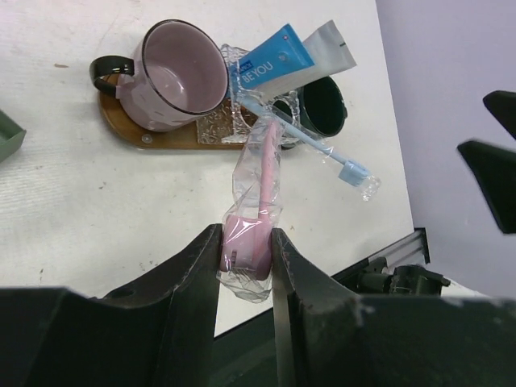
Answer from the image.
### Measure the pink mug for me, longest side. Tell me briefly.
Roughly 11.3 centimetres.

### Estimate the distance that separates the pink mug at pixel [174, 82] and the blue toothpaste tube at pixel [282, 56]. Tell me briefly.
I'd say 13.6 centimetres.

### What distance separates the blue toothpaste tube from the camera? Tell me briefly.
The blue toothpaste tube sits about 30.5 centimetres away.

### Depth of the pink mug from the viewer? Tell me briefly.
Estimated at 36.7 centimetres.

